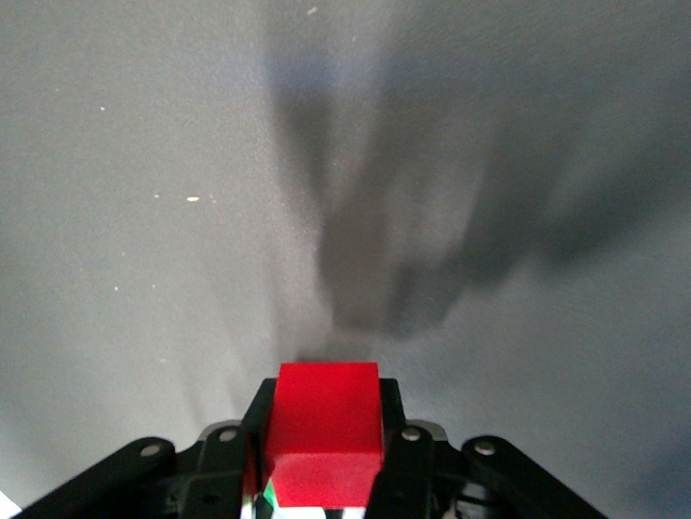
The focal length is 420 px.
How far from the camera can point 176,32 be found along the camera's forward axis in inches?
4.72

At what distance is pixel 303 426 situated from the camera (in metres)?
0.122

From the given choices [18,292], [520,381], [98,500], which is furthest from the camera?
[18,292]

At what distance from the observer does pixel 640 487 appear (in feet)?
0.711

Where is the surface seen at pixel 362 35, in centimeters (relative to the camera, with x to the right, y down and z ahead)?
(0.4, -6.1, 11.2)

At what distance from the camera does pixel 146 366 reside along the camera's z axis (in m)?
0.233

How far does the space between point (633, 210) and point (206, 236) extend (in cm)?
14.9

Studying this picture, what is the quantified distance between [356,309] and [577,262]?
0.276ft

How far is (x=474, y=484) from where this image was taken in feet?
0.335

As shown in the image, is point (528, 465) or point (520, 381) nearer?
point (528, 465)

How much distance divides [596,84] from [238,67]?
0.326 feet

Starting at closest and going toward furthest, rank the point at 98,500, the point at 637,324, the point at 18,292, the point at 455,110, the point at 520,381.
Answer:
the point at 98,500 < the point at 455,110 < the point at 637,324 < the point at 520,381 < the point at 18,292

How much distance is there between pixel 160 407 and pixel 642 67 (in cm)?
28.4

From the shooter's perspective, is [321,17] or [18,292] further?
[18,292]

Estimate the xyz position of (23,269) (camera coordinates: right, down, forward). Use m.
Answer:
(-0.158, 0.004, 0.201)

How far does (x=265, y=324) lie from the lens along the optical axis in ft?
0.629

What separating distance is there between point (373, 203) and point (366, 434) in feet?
0.240

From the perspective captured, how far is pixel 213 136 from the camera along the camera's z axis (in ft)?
0.454

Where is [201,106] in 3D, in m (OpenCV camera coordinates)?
(-0.047, -0.049, 0.133)

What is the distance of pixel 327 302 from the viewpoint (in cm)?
17.5

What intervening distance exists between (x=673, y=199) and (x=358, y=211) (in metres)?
0.096

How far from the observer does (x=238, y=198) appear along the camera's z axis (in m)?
0.152
